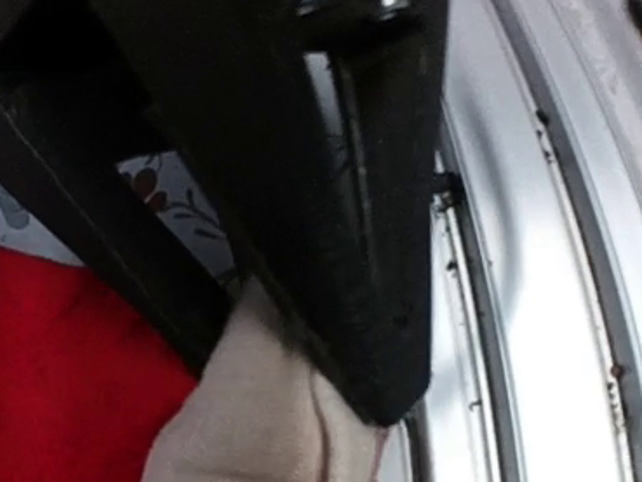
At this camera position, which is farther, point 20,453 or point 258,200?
point 20,453

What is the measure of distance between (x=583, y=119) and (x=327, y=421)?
10.0 centimetres

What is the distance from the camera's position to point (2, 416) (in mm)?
108

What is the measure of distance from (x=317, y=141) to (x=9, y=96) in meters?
0.055

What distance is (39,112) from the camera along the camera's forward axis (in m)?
0.089

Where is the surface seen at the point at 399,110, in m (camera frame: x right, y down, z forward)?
(0.012, -0.019, 0.087)

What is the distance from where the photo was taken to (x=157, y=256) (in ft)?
0.325

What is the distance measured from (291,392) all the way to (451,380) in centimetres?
4.3

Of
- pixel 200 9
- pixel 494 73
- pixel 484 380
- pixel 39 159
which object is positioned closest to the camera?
pixel 200 9

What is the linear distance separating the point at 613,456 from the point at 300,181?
0.281ft

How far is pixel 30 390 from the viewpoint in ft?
0.357

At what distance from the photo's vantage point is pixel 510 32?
153 millimetres

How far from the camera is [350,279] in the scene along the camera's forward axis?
76 mm

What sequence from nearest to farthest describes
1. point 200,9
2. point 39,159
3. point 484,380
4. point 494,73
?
point 200,9, point 39,159, point 484,380, point 494,73

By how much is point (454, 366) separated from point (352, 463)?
0.038 m

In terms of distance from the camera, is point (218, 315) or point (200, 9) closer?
point (200, 9)

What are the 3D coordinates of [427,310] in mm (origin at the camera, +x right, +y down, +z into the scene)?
(16, 10, 89)

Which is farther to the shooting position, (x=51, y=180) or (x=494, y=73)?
(x=494, y=73)

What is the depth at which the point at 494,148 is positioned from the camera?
0.137m

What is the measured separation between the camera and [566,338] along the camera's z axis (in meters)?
0.115

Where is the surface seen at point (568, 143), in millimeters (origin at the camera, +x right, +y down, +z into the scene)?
(60, -24, 135)

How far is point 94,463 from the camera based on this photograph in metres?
0.099

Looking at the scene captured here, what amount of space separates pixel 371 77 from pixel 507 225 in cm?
5.9
